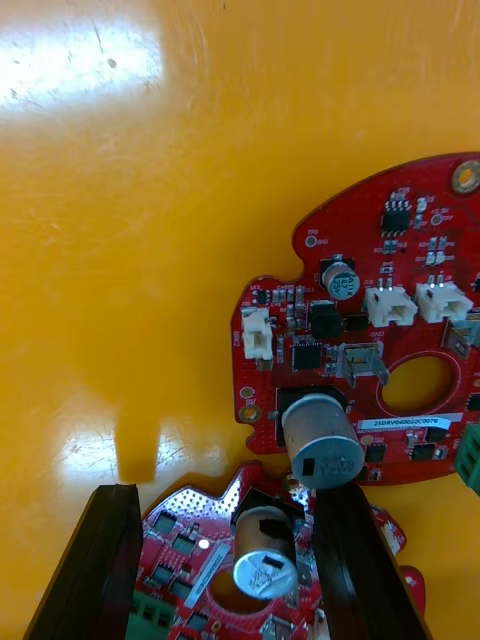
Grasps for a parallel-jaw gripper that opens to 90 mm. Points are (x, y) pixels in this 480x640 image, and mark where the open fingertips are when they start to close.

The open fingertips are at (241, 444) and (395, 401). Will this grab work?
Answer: Yes

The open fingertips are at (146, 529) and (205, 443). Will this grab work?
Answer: No

